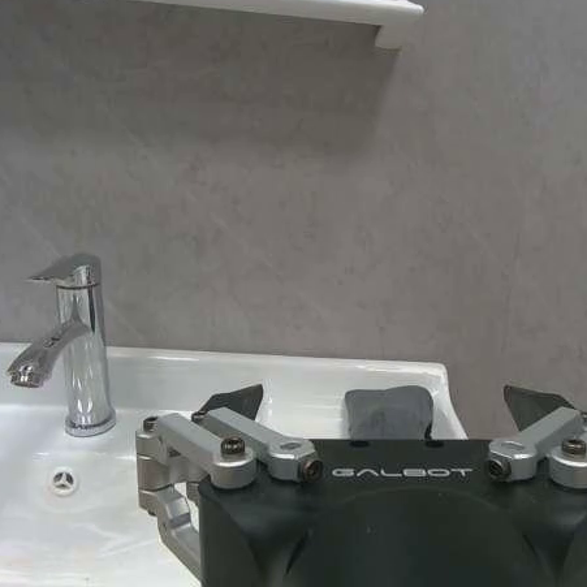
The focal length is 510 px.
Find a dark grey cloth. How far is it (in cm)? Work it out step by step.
Pixel: (398, 411)
Endpoints: (348, 413), (432, 411)
Size in pixels = √((432 − 348)² + (413 − 411)²) = 84 px
Physical size ≈ 9.1 cm
Depth = focal length × physical size / size in pixels = 510 × 9.1 / 84 = 55.2 cm
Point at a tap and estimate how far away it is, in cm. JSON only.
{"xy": [74, 340], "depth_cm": 49.7}
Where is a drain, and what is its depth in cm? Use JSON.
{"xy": [63, 483], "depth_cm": 49.9}
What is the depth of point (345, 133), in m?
0.57
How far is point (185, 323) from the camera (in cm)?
60.5
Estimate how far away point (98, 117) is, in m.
0.55
